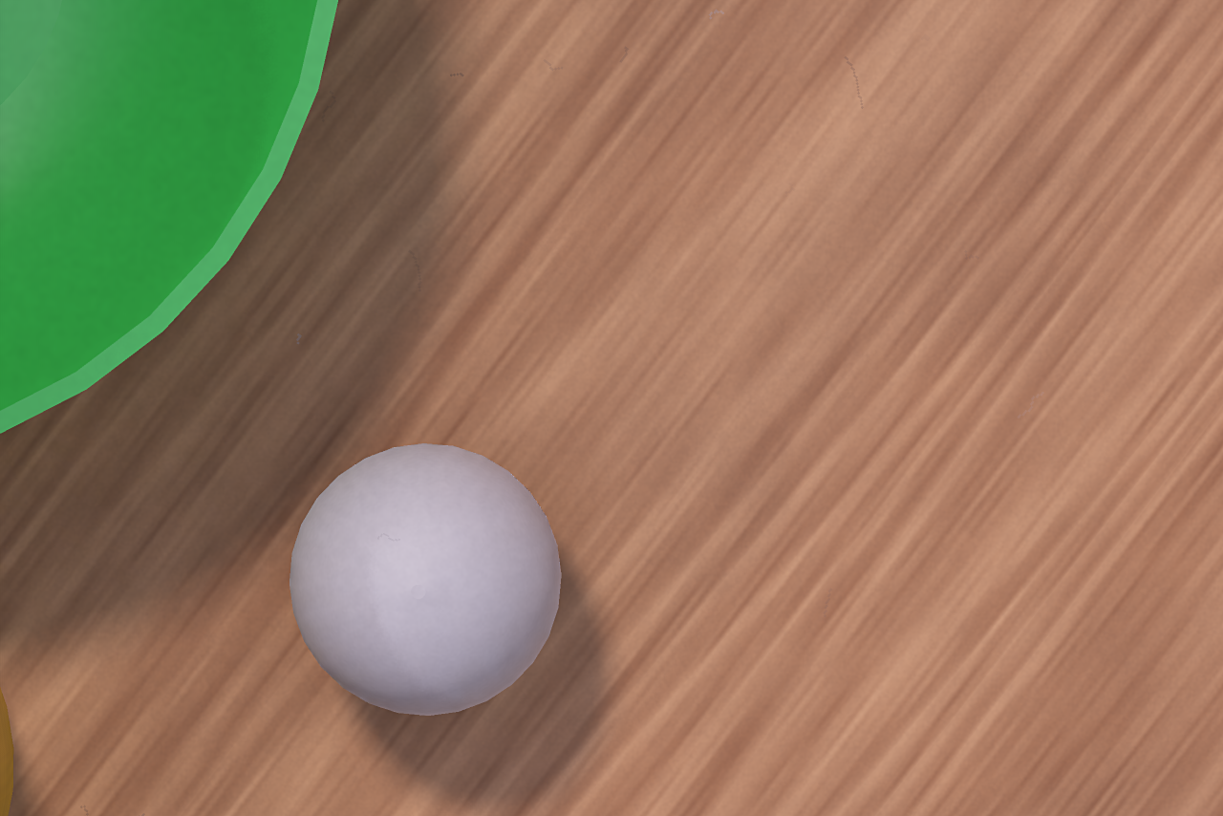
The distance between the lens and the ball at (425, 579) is 497 millimetres.
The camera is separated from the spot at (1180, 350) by 539 millimetres.
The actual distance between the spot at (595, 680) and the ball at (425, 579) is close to 54 millimetres.
